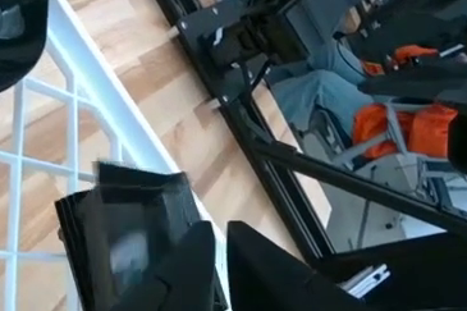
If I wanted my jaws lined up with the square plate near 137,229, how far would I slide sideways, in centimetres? About 2.7 centimetres to the left.
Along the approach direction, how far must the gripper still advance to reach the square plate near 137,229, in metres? Close to 0.039 metres.
